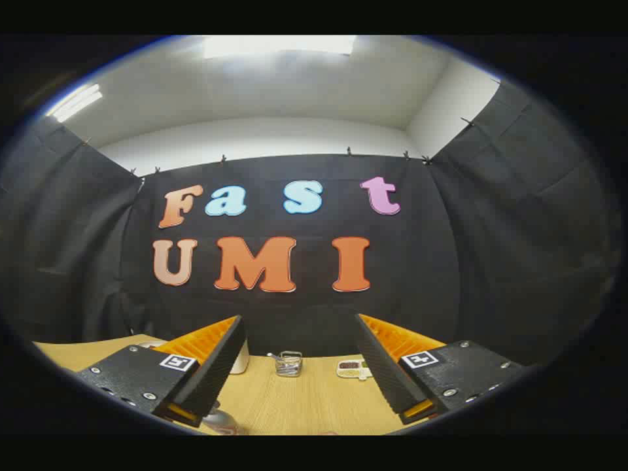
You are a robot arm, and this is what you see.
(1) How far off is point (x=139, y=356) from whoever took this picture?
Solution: 6.0 cm, roughly.
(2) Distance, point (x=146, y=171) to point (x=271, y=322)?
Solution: I get 150.0 cm.
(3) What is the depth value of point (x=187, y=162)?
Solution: 123.2 cm.
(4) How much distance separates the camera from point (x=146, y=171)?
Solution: It's roughly 117.2 cm from the lens.
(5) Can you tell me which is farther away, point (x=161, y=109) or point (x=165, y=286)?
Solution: My answer is point (x=161, y=109).
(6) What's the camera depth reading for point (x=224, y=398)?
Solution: Depth: 40.0 cm.
